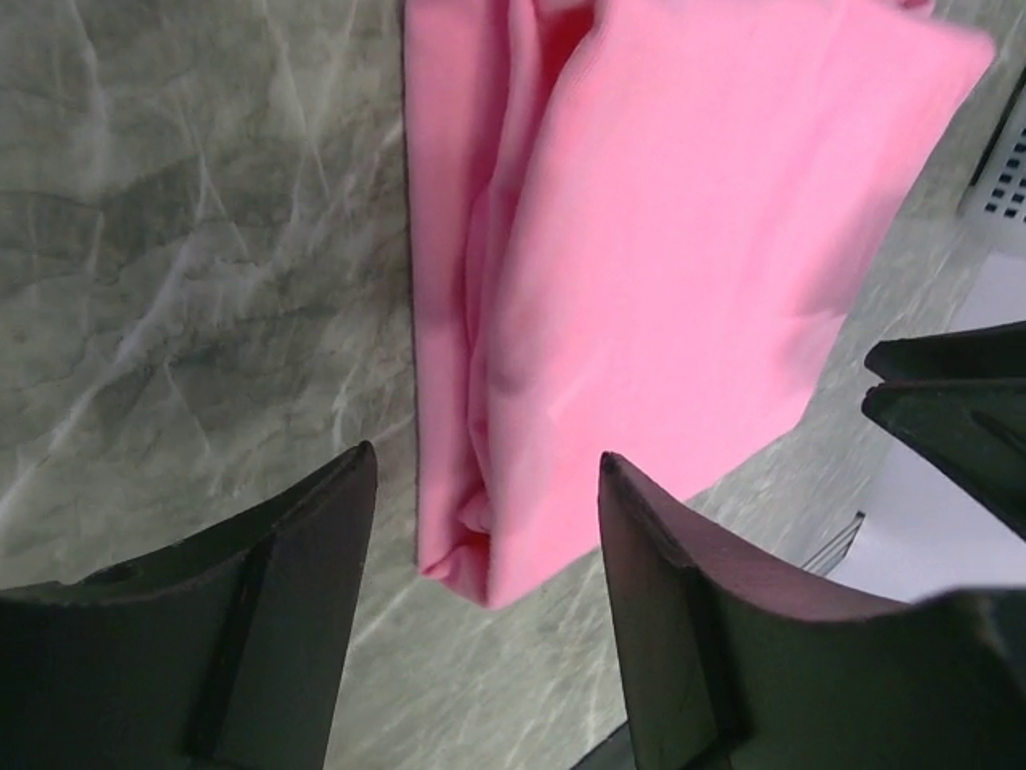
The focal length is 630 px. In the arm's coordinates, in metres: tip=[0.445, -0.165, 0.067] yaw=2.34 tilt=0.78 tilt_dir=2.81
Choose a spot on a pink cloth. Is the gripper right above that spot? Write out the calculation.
Pink cloth: pixel (661, 185)
Spot straight below the gripper: (378, 381)
Offset right in the picture ≈ 0.070 m
Offset up in the picture ≈ 0.052 m
Picture right, in the arm's axes = (cos(yaw), sin(yaw)) = (cos(2.34), sin(2.34)) = (-0.696, 0.718)
Picture up, in the arm's axes = (-sin(yaw), cos(yaw)) = (-0.718, -0.696)
Move = offset right · picture right + offset up · picture up = 0.070 · (-0.696, 0.718) + 0.052 · (-0.718, -0.696) = (-0.086, 0.014) m
New position = tip + move = (0.445, -0.165) + (-0.086, 0.014) = (0.359, -0.151) m
Length of the move = √((-0.086)² + 0.014²) = 0.087 m
Lined up (within 0.02 m)? 0.087 ≥ 0.02, so no
